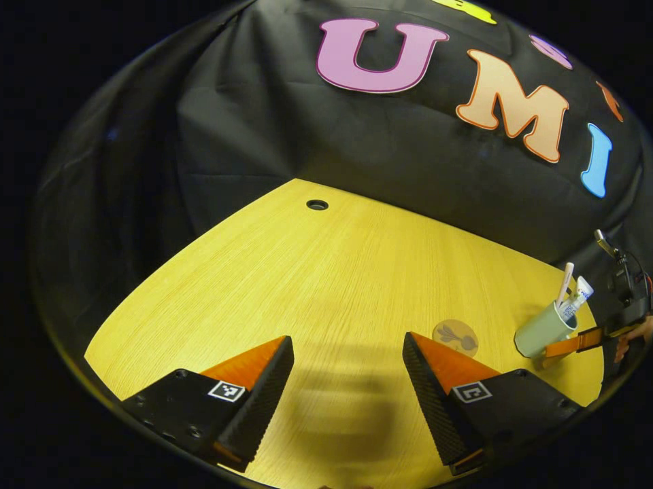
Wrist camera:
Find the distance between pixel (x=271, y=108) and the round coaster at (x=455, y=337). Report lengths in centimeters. 69.1 centimeters
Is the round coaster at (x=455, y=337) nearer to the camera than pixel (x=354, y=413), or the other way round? pixel (x=354, y=413)
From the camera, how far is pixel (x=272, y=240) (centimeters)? 37.0 centimeters
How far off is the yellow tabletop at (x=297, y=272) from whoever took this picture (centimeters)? 32.0 centimeters
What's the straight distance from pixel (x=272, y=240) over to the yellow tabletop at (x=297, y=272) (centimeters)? 9.0 centimeters
